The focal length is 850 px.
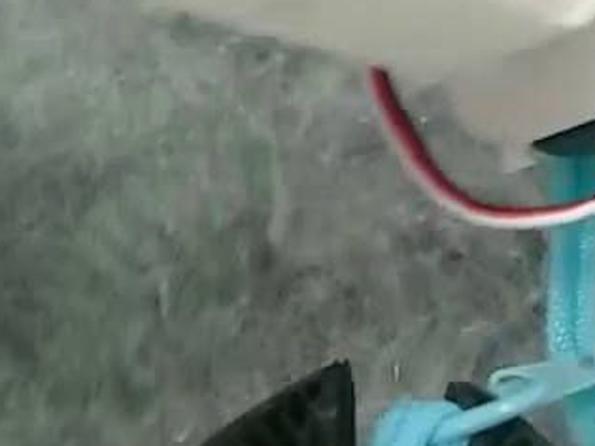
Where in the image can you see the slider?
(561,375)

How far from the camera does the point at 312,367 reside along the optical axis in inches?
9.53

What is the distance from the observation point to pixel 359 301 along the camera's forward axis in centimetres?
24.7

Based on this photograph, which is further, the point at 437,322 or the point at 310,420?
the point at 437,322

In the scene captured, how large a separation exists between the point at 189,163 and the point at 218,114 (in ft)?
0.054

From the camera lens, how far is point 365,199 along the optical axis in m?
0.252

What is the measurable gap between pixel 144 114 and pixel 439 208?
88 mm

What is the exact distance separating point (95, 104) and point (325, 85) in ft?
0.211

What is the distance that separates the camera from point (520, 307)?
25.3cm

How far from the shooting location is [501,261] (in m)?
0.255

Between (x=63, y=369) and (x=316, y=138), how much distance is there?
3.68 inches

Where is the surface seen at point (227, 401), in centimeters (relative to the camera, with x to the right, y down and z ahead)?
(-1.9, 4.9, 23.7)

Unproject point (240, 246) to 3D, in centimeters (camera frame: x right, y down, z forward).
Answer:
(-1.6, 0.7, 24.5)

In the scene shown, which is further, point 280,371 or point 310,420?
point 280,371

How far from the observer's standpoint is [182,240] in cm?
24.3

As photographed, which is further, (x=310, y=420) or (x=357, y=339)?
(x=357, y=339)

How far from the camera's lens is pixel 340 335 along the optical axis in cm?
24.4

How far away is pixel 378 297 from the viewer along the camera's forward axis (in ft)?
0.812
